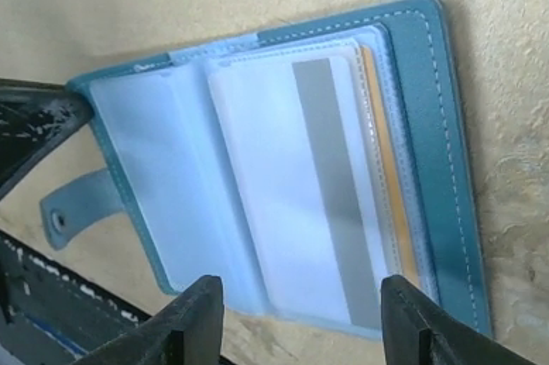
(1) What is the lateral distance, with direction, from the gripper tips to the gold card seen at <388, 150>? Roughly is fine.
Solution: right: 23 mm
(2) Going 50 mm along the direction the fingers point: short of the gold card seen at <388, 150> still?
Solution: no
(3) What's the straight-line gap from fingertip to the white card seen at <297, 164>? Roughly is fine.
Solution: 40 mm
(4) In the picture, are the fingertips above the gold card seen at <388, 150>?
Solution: no
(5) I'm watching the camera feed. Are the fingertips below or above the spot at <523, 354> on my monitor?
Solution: above
